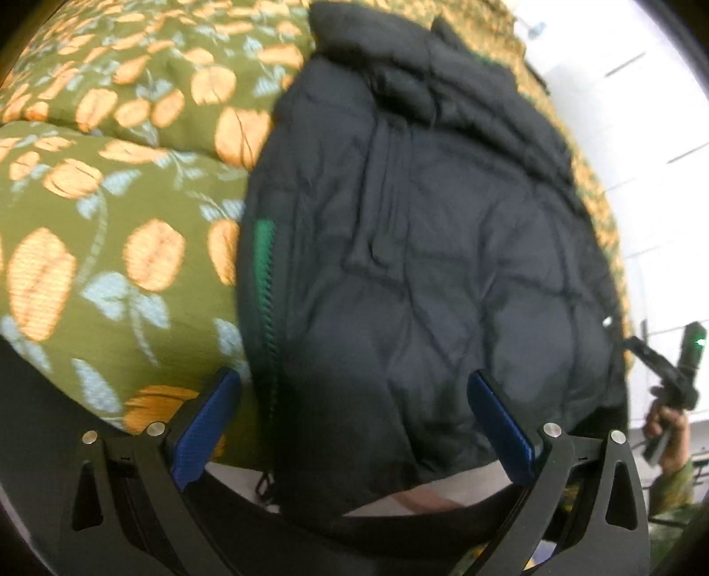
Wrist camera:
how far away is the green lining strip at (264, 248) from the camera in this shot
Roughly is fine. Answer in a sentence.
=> The depth of the green lining strip at (264, 248) is 120 mm.
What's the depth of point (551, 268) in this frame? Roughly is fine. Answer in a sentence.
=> Along the camera's viewing axis, point (551, 268) is 203 mm out.
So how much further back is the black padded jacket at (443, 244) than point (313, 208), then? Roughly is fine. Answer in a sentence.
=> The distance from the camera to the black padded jacket at (443, 244) exceeds that to point (313, 208) by 26 mm.
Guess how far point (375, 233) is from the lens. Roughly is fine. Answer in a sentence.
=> As far as I can tell, point (375, 233) is 142 mm from the camera.
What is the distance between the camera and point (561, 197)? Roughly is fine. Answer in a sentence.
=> Point (561, 197) sits 284 mm from the camera.
